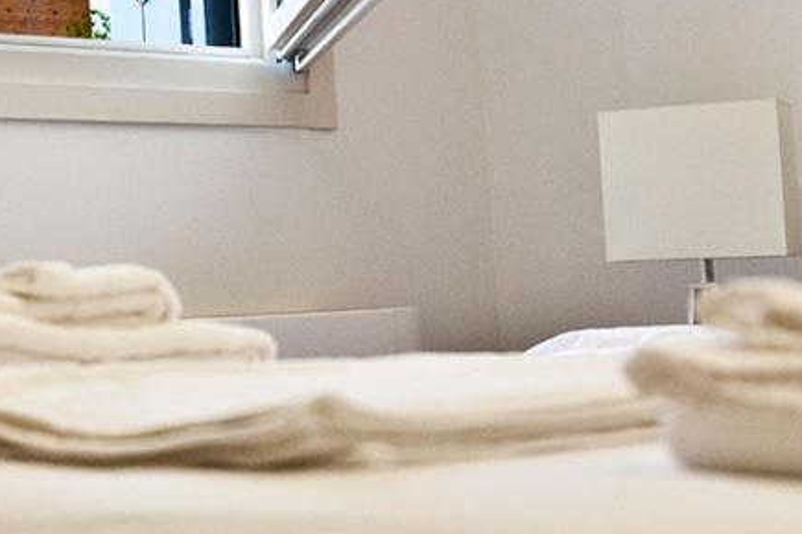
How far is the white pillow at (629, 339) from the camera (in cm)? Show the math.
Edges: (542, 341), (707, 335)
True size ≈ 24.5 cm
Apparent size = sqrt((707 - 542)^2 + (341 - 335)^2) = 165 px
Focal length ≈ 1850 px
Depth = focal length * true size / apparent size = 1850 * 24.5 / 165 = 274.7 cm
